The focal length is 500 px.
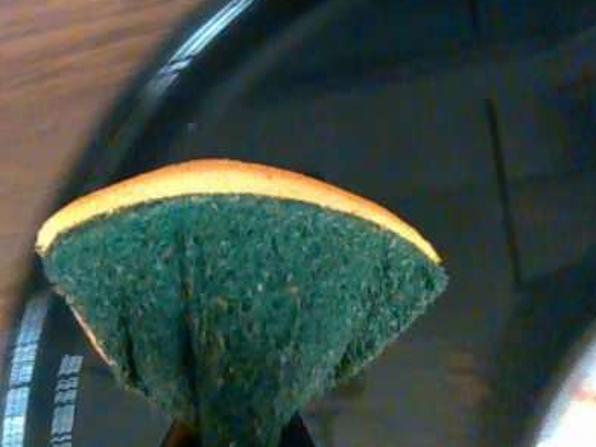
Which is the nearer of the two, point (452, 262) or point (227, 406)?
point (227, 406)

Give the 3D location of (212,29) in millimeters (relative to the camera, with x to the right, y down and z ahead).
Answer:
(-26, -59, 148)

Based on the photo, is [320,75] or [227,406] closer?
[227,406]

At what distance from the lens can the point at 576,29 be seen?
0.154 meters

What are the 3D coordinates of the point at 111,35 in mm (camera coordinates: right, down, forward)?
(-58, -59, 148)

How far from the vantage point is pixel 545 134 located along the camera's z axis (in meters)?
0.154

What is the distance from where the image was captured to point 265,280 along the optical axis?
0.244ft

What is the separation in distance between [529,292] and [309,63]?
95 millimetres

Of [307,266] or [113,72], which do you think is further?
[113,72]

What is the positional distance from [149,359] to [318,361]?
26 millimetres

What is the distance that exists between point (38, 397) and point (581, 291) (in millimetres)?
171

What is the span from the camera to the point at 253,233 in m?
0.075

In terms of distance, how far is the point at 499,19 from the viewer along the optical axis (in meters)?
0.152

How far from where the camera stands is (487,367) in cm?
15.4

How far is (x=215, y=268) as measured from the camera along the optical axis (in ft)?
0.239

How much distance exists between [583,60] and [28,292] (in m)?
0.183

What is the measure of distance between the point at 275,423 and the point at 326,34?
0.383ft

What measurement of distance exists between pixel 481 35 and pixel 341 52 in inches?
1.62

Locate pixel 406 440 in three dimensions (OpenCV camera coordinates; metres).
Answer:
(0.033, 0.066, 0.154)

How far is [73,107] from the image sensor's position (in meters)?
0.148

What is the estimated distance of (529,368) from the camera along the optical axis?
15.5 centimetres
